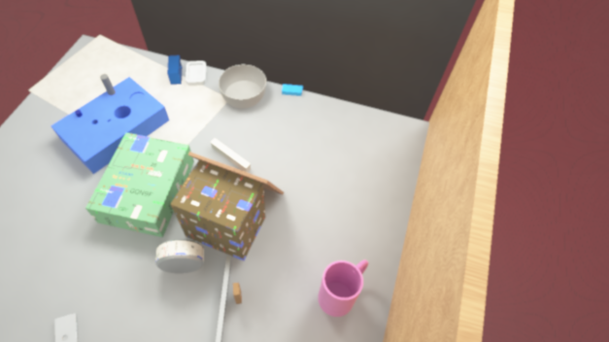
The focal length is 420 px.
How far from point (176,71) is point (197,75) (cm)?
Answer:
6
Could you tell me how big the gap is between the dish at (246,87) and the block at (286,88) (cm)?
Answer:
4
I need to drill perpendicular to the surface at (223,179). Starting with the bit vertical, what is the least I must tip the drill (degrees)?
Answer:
0
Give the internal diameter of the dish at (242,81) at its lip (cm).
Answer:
11
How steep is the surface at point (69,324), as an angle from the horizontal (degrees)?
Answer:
0
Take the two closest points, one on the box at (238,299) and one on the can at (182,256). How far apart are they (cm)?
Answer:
7
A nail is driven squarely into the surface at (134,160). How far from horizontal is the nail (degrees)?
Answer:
90
